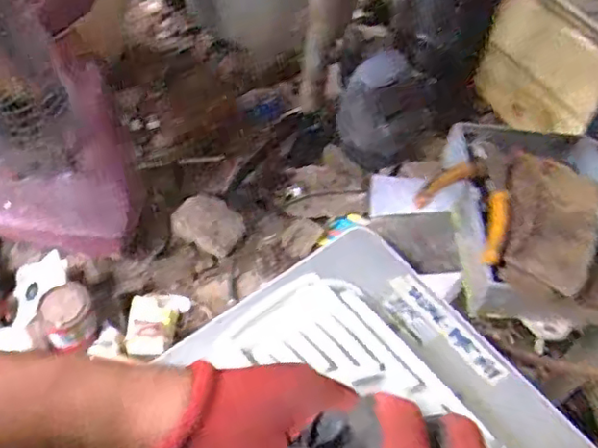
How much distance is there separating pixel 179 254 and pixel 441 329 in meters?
0.556

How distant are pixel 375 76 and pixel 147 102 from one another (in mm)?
496

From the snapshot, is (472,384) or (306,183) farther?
(306,183)

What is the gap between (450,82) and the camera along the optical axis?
130.5cm

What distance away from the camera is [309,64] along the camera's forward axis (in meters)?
1.158

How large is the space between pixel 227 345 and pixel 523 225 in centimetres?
29.4

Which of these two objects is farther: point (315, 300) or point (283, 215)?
point (283, 215)

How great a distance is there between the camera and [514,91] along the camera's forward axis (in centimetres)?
118.9

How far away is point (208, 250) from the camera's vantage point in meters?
1.001

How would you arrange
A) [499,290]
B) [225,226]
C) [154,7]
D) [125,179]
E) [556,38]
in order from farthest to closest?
1. [154,7]
2. [556,38]
3. [225,226]
4. [125,179]
5. [499,290]

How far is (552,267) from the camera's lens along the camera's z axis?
51.5 cm

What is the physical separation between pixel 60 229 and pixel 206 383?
642 mm

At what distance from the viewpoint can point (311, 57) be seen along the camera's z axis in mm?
1135

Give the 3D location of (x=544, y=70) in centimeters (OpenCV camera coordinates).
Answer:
(46.7, -29.2, 115.5)

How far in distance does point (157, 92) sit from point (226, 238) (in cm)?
42.5

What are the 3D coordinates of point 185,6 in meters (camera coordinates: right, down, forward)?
(-0.276, -0.528, 1.473)

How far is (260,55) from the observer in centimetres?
131.4

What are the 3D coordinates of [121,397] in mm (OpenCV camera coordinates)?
(-94, 92, 323)

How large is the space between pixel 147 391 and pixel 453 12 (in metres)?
1.132

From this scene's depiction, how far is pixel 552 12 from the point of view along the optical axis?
1.153m

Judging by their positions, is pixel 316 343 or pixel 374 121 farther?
pixel 374 121

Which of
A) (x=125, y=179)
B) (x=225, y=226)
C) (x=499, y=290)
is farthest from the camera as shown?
(x=225, y=226)

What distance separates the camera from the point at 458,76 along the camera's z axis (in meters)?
1.302
